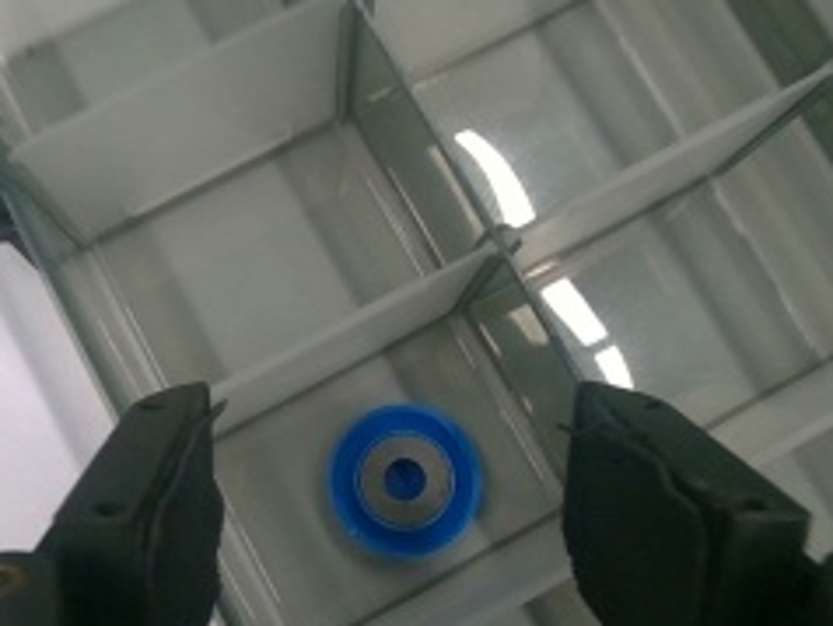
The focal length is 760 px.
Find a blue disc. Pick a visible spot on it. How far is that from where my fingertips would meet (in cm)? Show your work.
Where the fingertips would meet: at (384, 435), depth ≈ 11.2 cm
Blue disc: at (404, 466), depth ≈ 14.9 cm
Ahead = object depth − fingertip depth = 14.9 − 11.2 = 3.7 cm
Right of the fingertips ≈ 0.7 cm
Down from the fingertips ≈ 0.8 cm
Distance = √(ahead² + right² + down²) = √(3.7² + 0.7² + 0.8²) = 3.8 cm
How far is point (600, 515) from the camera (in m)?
0.090
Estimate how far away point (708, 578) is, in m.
0.068
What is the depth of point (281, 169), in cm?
16.2
